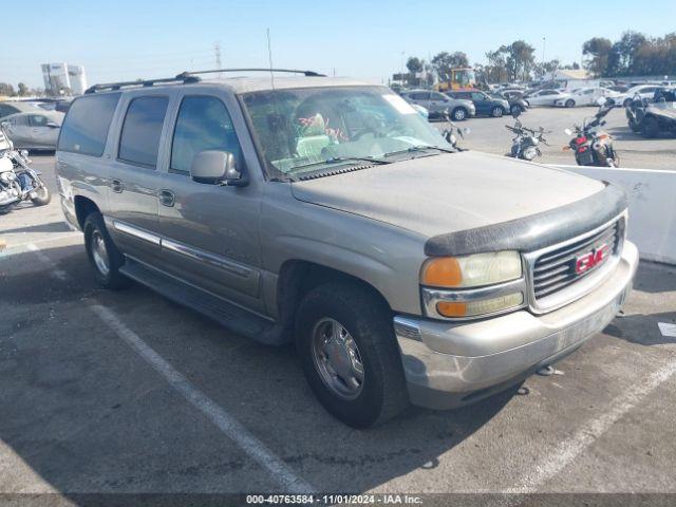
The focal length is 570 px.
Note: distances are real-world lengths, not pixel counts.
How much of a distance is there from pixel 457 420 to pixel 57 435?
7.93ft

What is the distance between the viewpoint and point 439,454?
3105mm

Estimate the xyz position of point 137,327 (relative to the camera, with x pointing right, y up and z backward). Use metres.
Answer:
(-1.76, -0.66, -5.02)

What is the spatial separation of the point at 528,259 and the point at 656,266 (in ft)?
13.3

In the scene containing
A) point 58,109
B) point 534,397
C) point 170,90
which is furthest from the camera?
point 58,109

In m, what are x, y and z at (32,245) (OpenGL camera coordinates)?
(-4.32, 0.11, -8.05)

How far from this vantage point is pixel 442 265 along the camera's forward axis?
2652 mm

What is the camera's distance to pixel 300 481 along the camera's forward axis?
9.63 feet

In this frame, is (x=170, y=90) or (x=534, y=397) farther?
(x=170, y=90)

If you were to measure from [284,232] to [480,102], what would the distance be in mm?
32115

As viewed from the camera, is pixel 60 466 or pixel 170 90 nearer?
pixel 60 466

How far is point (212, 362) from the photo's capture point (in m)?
4.29

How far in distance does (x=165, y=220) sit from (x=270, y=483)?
2.35 meters

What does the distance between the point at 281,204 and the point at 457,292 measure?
1.25 metres

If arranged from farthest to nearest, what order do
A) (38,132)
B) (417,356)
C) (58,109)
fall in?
(58,109) > (38,132) > (417,356)

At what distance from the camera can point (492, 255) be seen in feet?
8.82

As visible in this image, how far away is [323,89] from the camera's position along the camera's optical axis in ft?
13.8

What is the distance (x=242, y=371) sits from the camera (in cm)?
414

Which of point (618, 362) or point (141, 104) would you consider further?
point (141, 104)

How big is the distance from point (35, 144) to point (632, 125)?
21.4 meters

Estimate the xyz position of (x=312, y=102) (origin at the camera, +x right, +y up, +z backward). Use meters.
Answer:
(-0.18, 1.06, -4.03)

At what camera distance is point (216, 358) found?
14.3ft

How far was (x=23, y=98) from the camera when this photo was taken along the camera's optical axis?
3412cm
